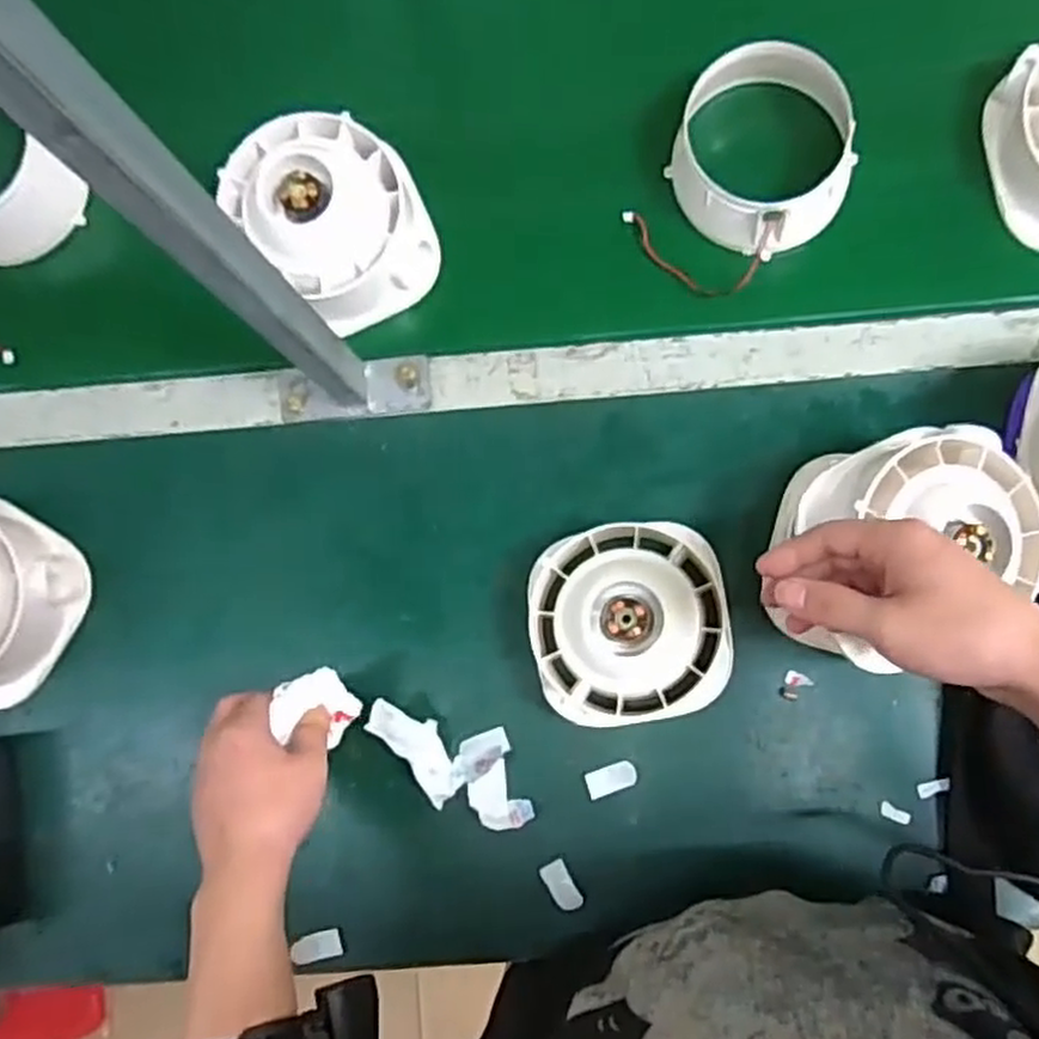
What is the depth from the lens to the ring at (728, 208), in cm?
58.8
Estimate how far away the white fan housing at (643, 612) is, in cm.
58.0
